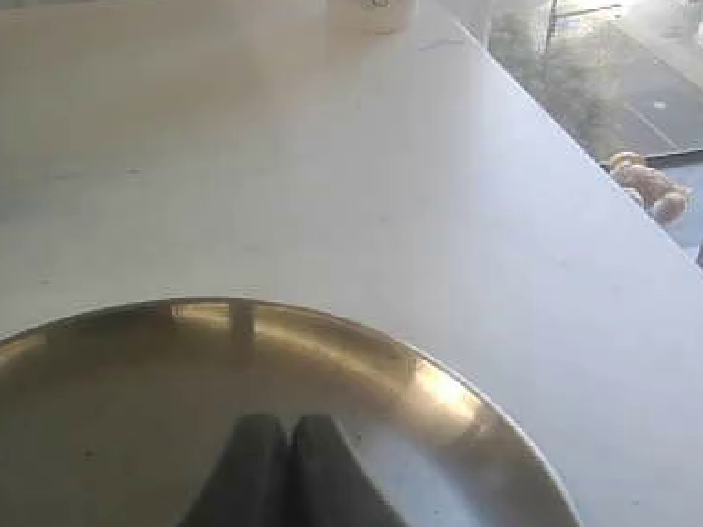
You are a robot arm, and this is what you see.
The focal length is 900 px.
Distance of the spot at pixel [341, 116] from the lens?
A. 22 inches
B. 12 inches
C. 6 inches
A

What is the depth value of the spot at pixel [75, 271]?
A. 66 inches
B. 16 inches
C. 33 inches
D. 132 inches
B

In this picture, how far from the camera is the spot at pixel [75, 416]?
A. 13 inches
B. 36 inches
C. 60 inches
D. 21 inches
A

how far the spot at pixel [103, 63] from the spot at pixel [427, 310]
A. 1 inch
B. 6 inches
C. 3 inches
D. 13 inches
D

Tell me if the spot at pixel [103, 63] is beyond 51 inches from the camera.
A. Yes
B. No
B

